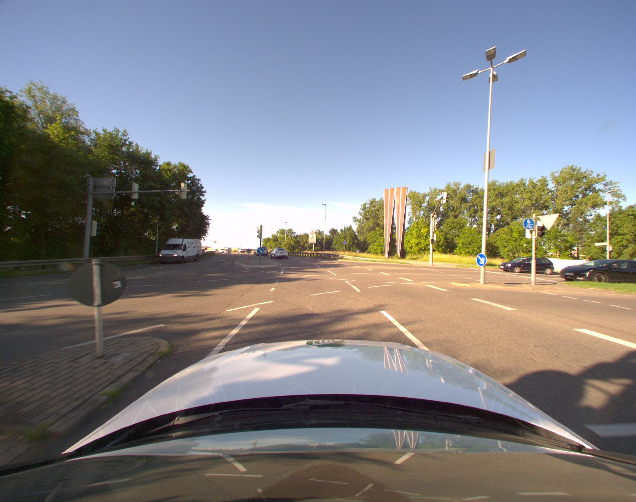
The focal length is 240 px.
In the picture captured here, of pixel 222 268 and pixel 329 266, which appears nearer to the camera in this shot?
pixel 222 268

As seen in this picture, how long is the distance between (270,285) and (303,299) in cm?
334

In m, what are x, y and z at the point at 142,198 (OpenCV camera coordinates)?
(-16.61, -4.65, 22.02)

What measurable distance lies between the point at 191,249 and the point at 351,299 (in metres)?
24.4

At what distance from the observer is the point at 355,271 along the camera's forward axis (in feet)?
55.1

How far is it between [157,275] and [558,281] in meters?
23.4

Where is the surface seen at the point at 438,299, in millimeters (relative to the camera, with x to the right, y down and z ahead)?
(3626, 1544, 7449)

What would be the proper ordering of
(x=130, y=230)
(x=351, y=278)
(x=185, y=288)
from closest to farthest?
(x=185, y=288) → (x=351, y=278) → (x=130, y=230)

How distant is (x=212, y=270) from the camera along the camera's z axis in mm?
16166

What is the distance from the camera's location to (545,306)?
258 inches

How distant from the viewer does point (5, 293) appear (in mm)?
7899

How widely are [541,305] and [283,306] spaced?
7.25m

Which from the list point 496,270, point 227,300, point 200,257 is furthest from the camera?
point 200,257

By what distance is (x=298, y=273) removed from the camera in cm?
1567

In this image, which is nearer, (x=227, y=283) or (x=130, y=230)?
(x=227, y=283)

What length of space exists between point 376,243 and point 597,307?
2858 inches

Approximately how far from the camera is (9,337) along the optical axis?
402 cm

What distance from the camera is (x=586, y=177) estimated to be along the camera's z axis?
61.2 m

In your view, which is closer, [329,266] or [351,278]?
[351,278]

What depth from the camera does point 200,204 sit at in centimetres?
3450

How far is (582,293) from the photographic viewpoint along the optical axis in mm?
9264

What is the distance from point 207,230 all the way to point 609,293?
52032 mm

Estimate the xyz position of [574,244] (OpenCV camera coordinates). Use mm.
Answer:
(53867, -1171, 50948)
